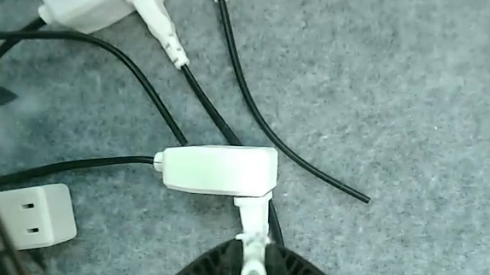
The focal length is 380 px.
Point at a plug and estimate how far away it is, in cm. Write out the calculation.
Pixel: (36, 214)
Edges: (32, 187), (40, 247)
Size in pixels = sqrt((40 - 32)**2 + (247 - 187)**2) = 61 px
Real size ~ 2.9 cm
Depth = focal length * real size / size in pixels = 380 * 2.9 / 61 = 18.1 cm
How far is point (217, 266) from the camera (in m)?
0.11
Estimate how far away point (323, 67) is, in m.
0.19
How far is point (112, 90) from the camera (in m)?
0.20
